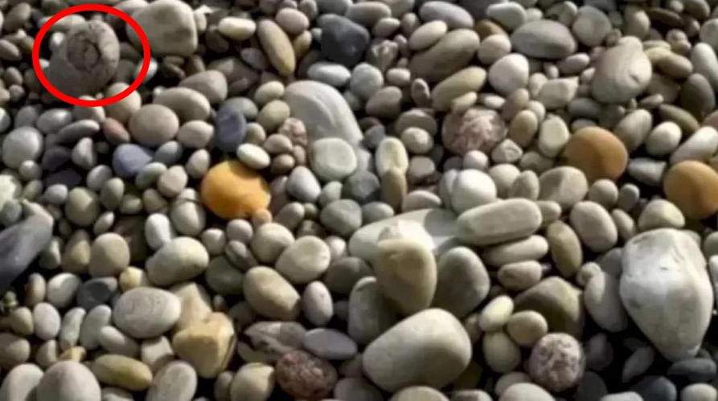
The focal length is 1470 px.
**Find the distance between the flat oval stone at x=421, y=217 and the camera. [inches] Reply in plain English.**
Maybe 34.5 inches.

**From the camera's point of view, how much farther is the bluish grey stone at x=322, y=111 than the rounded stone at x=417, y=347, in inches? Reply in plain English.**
My estimate is 5.2 inches.

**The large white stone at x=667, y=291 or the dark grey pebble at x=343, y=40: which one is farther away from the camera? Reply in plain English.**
Probably the dark grey pebble.

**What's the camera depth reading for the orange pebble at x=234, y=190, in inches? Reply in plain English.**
Depth: 34.7 inches.

